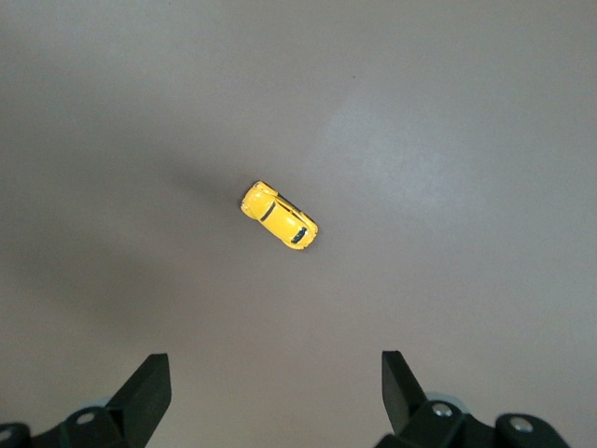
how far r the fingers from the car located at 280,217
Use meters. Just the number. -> 0.288
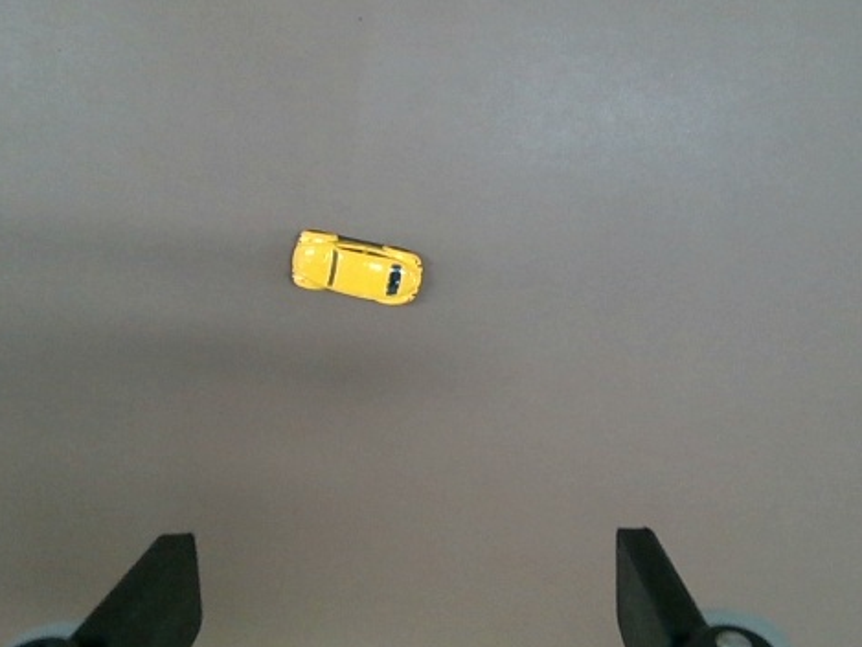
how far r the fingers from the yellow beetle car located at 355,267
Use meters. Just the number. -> 0.405
